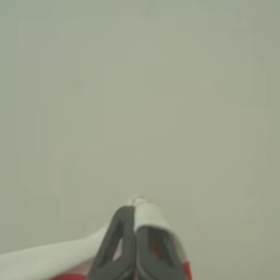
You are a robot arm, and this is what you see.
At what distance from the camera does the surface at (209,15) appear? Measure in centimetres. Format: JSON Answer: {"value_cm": 38.7}
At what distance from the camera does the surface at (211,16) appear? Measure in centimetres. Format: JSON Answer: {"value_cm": 38.7}
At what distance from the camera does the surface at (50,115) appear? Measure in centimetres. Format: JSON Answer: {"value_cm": 46.9}
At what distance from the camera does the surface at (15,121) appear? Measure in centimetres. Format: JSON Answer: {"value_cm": 48.2}
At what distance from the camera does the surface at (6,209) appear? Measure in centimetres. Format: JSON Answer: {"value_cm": 48.4}
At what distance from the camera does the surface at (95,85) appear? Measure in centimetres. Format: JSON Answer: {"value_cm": 44.9}
